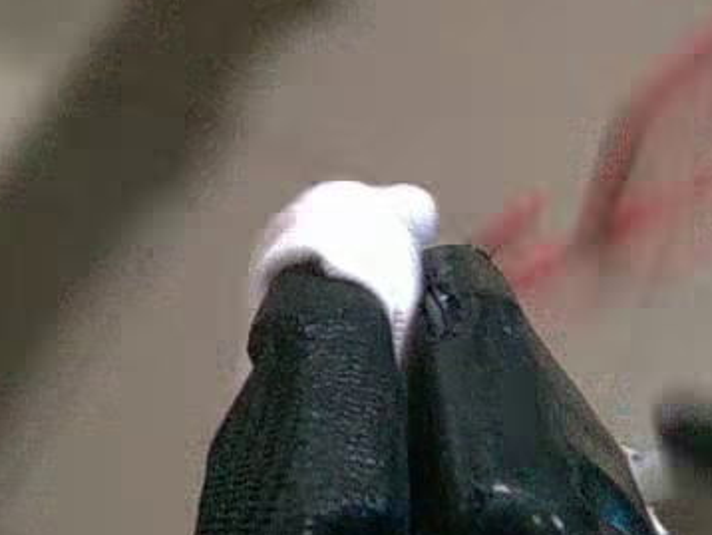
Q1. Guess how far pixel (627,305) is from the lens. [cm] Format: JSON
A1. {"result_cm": 87.4}

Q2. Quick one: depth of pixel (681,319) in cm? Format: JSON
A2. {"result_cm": 86.2}

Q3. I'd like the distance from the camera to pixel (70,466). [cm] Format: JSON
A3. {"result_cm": 88.5}

